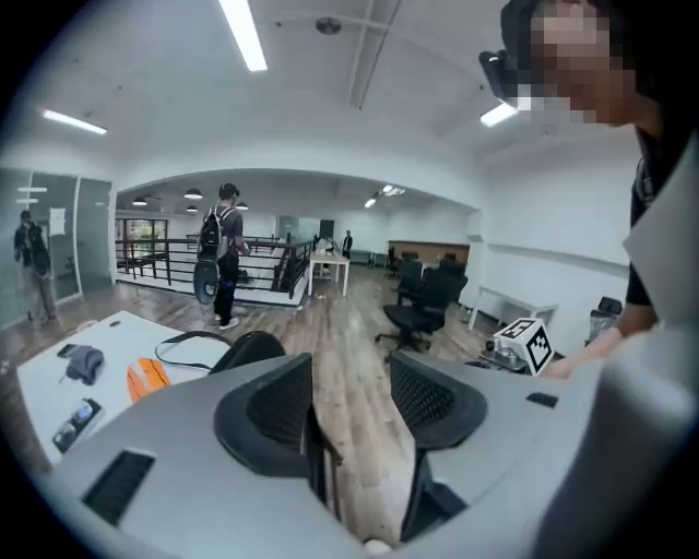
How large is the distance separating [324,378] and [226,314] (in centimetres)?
145.0

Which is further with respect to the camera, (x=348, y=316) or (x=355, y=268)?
(x=355, y=268)

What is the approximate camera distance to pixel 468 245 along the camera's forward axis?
3.35 meters

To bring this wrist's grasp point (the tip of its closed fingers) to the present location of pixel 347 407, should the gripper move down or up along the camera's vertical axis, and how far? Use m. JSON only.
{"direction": "down", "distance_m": 0.912}

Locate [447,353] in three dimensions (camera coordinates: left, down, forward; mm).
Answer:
(-1199, 943, 1716)

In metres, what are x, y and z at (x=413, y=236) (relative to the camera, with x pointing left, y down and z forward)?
(-2.297, -1.400, 5.519)

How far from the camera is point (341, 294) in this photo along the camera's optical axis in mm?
3569

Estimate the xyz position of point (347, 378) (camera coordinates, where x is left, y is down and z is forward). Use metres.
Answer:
(0.005, 0.903, 1.308)

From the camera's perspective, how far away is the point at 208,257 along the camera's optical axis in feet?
4.55

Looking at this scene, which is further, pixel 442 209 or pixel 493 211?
pixel 442 209

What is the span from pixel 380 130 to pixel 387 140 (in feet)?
0.68

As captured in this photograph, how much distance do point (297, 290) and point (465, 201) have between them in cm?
373.0

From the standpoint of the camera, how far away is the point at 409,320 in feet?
4.89

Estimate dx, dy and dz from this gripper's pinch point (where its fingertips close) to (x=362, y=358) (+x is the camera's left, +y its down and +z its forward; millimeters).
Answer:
(-133, 808, 1486)

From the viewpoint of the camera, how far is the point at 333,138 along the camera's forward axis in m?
2.13

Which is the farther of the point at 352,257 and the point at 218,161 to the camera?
the point at 352,257

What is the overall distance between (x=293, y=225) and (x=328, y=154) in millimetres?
3535

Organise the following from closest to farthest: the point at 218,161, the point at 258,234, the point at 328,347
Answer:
the point at 328,347, the point at 218,161, the point at 258,234

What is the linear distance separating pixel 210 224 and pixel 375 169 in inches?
93.65

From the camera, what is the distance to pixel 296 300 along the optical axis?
2.73 meters

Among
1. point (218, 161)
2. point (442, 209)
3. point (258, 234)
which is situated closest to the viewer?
point (218, 161)

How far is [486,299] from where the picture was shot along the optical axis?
2865mm

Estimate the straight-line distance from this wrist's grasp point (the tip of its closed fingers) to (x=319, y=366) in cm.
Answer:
155.2

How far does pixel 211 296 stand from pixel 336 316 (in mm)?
1718

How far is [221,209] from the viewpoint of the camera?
1.35 metres

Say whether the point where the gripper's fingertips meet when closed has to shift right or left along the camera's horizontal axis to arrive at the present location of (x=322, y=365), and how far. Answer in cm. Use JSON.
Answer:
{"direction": "left", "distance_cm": 25.2}

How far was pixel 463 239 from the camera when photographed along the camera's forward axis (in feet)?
11.40
